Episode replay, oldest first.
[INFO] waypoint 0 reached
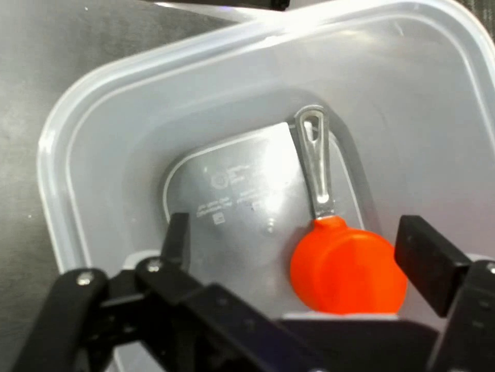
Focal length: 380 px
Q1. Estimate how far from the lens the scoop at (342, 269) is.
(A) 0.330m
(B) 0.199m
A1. (B) 0.199m

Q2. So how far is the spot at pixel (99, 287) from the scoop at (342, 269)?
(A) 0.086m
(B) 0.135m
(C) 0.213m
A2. (B) 0.135m

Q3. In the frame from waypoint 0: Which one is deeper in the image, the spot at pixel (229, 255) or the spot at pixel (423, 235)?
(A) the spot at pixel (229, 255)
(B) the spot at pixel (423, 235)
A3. (A) the spot at pixel (229, 255)

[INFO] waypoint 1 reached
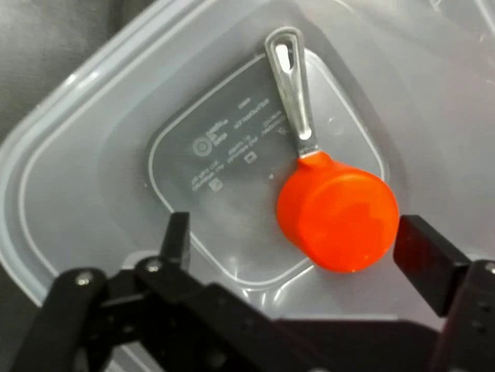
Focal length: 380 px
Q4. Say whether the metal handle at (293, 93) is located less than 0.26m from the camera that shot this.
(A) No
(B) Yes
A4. (B) Yes

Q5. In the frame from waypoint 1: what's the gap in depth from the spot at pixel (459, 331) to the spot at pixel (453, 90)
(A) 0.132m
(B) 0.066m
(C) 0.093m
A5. (A) 0.132m

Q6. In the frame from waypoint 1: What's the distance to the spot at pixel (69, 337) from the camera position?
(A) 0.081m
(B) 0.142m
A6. (A) 0.081m

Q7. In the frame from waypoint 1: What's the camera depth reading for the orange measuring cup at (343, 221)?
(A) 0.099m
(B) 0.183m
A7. (B) 0.183m

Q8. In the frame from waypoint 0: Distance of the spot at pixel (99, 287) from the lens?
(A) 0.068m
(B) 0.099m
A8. (B) 0.099m

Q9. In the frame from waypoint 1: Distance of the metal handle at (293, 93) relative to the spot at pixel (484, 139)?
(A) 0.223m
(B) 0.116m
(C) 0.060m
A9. (B) 0.116m

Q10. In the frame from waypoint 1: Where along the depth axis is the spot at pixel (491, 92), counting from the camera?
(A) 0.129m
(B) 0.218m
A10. (B) 0.218m

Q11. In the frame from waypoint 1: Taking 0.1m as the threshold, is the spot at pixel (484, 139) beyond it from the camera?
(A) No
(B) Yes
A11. (B) Yes

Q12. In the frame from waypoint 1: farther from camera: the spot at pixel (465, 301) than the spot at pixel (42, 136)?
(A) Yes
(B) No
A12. (B) No

